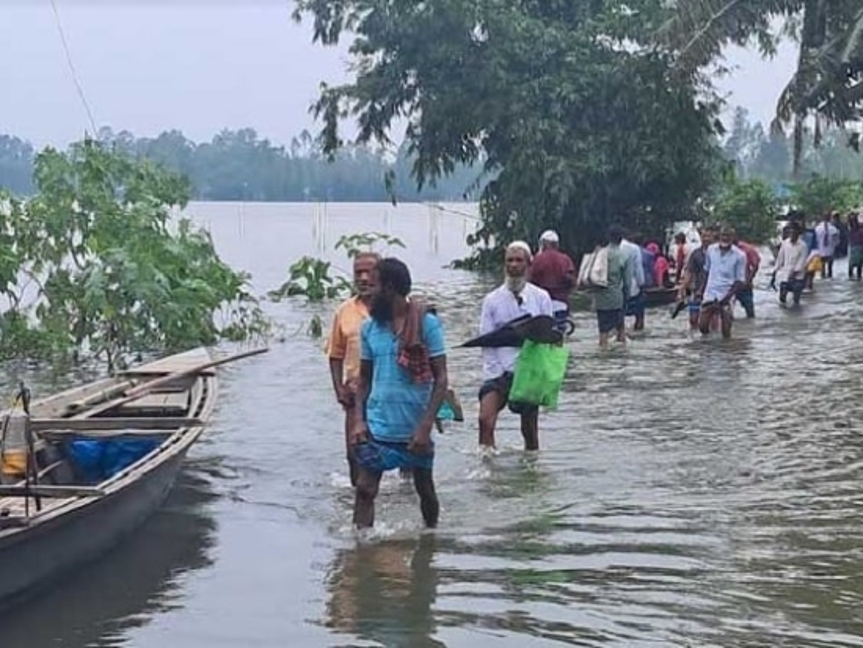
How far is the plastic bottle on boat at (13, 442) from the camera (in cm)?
862.5
